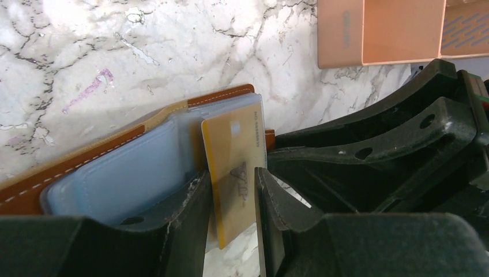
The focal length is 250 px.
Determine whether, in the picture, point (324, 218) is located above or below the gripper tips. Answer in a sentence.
Point (324, 218) appears below the gripper tips in the picture.
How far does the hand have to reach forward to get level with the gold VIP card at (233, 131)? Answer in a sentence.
Depth-wise, along the approach, the gold VIP card lies in front of the fingers by 0.8 inches.
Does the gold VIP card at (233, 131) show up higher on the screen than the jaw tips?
Yes.
